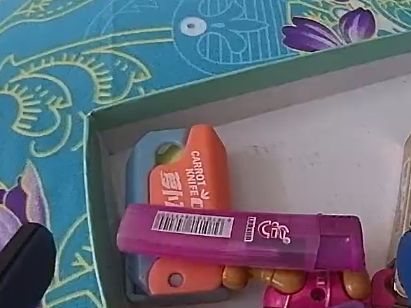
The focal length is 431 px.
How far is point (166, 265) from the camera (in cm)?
14.0
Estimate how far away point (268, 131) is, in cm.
19.8
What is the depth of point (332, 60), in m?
0.20
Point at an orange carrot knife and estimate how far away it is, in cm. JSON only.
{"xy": [191, 177], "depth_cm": 16.2}
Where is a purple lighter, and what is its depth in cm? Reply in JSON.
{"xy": [240, 233], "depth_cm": 13.3}
